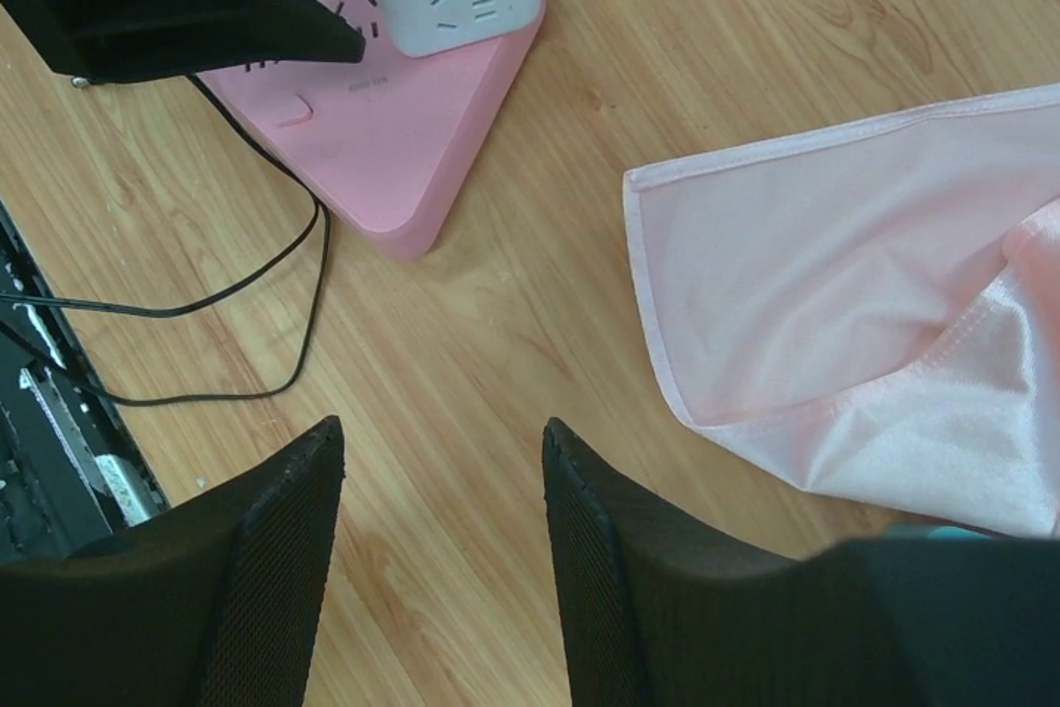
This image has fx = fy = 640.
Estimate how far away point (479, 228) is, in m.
0.28
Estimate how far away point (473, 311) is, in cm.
27.8
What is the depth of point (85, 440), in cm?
30.4
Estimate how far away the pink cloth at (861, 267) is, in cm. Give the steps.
Physical span ≈ 15.0 cm
Edge pixels: (861, 122), (861, 499)
Apparent span = 499 - 122 = 377 px
Depth = focal length · physical span / apparent span = 640 · 15.0 / 377 = 25.5 cm
